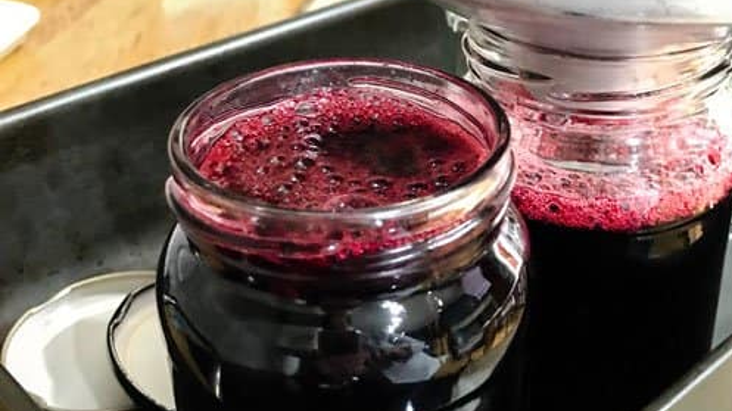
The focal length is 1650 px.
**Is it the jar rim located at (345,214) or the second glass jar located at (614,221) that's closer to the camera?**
The jar rim.

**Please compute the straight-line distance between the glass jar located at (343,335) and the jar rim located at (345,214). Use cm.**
About 2.9 cm.

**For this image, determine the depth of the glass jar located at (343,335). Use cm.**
About 35.7 cm.

